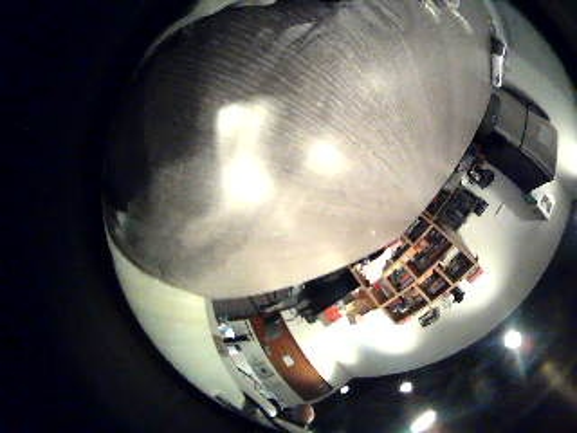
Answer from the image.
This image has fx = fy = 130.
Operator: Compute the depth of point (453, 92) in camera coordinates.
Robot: 11.8 centimeters from the camera.
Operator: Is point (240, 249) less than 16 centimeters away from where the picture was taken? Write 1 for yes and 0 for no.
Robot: 1
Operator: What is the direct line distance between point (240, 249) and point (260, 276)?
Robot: The distance is about 6.0 centimeters.
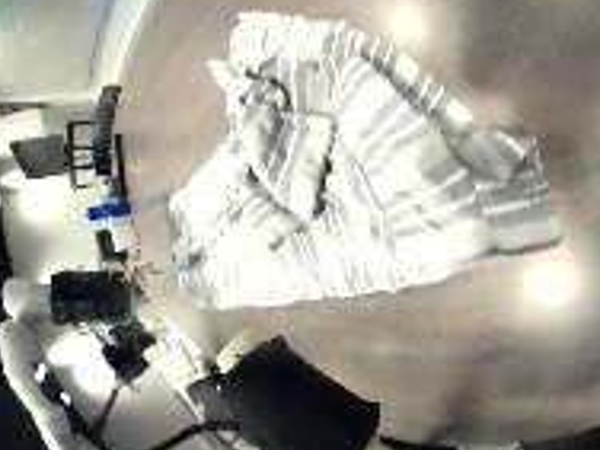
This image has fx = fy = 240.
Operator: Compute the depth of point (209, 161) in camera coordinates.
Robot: 42.4 centimeters from the camera.
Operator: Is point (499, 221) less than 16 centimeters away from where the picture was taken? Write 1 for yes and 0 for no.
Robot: 1
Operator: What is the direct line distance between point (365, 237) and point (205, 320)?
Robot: The distance is about 62.3 centimeters.
